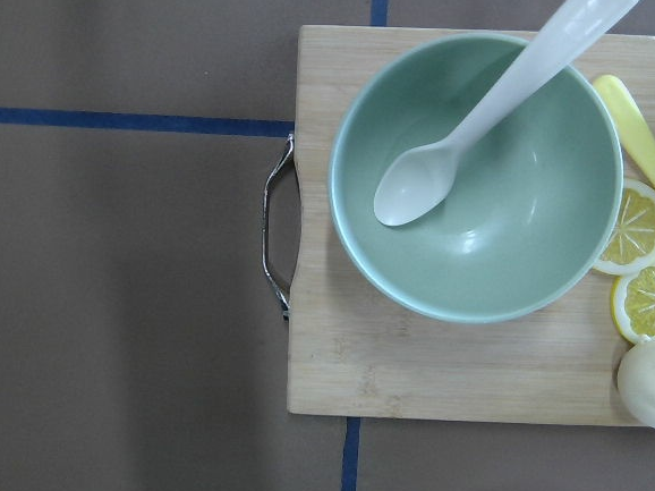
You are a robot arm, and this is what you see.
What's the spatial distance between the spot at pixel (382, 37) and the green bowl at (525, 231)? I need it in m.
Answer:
0.142
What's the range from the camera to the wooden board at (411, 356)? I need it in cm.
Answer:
32.9
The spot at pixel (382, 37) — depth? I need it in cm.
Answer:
31.3
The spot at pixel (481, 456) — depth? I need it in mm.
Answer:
350
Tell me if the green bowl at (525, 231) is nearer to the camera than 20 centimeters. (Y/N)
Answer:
N
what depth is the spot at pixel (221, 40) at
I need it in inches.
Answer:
12.9
